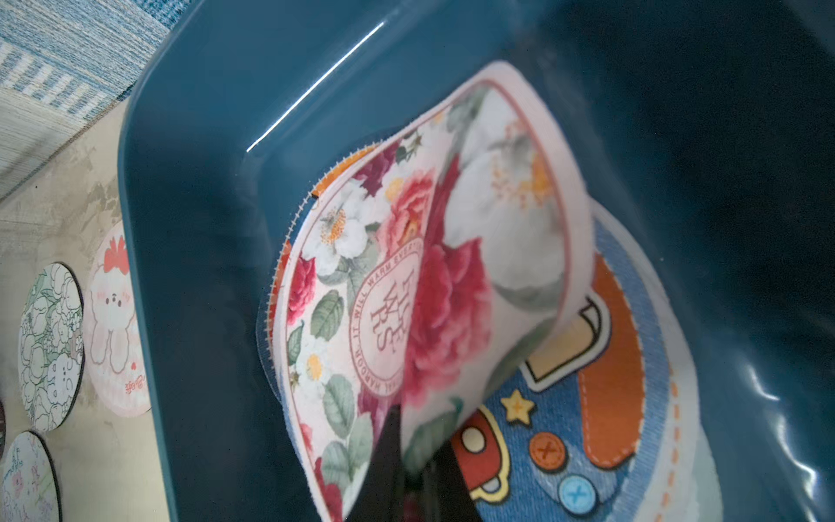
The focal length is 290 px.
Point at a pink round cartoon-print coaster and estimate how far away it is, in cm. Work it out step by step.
Position in the image: (111, 330)
Opposite edges: (98, 249), (123, 416)
Size in the image = √((123 - 98)² + (416 - 249)²) = 169 px
Actual size ≈ 16.9 cm
Distance from the camera = focal length × actual size / size in the image = 290 × 16.9 / 169 = 29.0 cm
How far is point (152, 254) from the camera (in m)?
0.16
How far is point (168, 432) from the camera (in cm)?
13.4
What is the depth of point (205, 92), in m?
0.18
